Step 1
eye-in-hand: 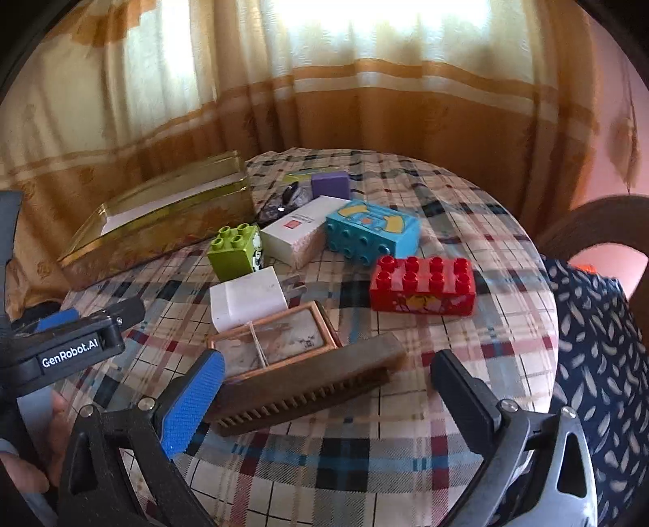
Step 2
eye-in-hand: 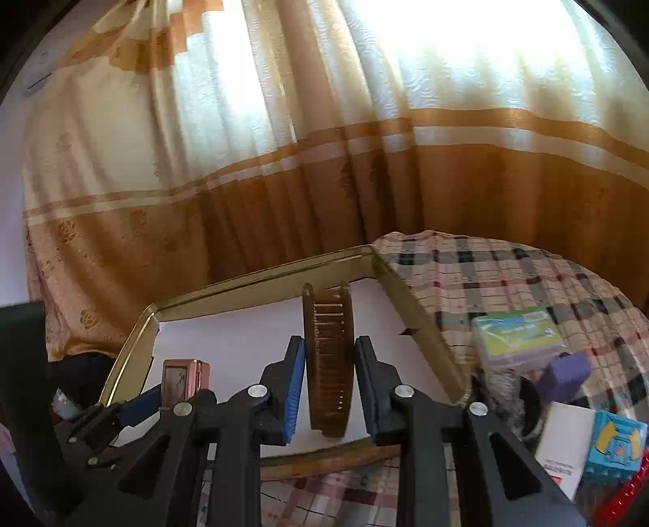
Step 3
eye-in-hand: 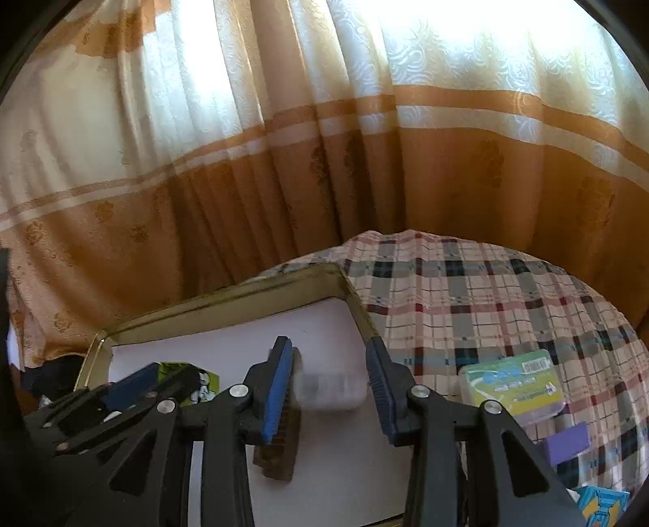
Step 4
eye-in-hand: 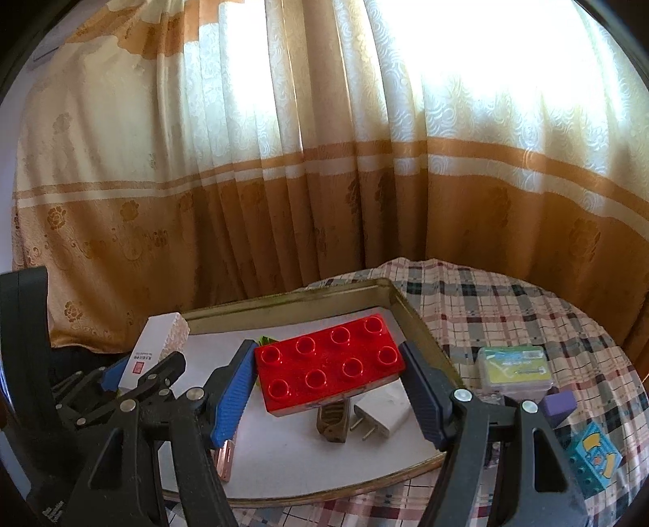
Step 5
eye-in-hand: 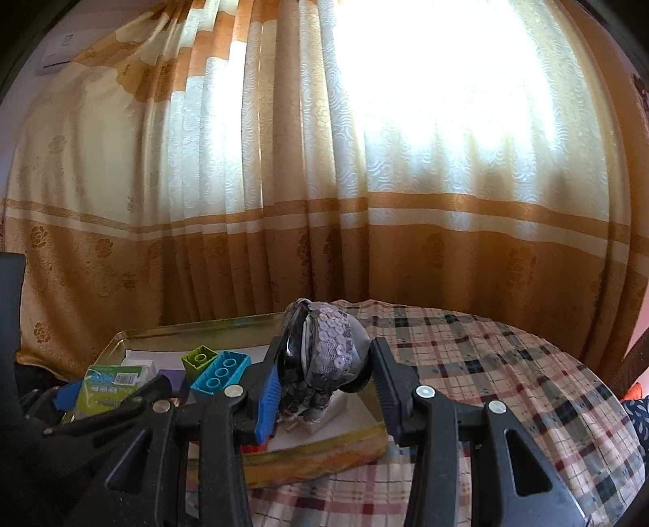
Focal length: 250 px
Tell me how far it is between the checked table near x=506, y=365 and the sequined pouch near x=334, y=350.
roughly 10.0 inches
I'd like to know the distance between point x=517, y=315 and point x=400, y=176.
roughly 14.1 inches
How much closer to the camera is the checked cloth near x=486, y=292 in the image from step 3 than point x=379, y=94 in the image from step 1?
6.9 inches
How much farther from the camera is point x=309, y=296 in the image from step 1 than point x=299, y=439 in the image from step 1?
roughly 3.0 inches
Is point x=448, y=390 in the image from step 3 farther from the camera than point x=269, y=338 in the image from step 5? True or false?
false
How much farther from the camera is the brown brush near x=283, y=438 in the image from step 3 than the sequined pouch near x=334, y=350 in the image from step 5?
1.0 inches
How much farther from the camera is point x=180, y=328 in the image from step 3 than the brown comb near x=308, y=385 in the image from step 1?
4.7 inches
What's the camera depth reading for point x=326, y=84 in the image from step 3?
roughly 13.1 inches
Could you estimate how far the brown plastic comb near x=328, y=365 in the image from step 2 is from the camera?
roughly 4.4 inches
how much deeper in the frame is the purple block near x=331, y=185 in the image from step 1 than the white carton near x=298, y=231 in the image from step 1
roughly 2.0 inches
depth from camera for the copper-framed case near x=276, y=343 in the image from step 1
roughly 5.0 inches
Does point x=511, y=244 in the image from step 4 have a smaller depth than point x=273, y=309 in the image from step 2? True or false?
false
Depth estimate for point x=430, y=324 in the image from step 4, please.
roughly 10.6 inches
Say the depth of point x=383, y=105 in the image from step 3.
roughly 12.1 inches
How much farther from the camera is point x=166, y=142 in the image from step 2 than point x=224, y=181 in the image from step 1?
17.2 inches
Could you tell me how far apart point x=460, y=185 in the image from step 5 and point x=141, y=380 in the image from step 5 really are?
roughly 19.1 inches
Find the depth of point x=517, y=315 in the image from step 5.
roughly 14.4 inches
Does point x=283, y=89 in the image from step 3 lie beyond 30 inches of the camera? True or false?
false
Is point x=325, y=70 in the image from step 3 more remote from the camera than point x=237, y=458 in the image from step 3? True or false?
true
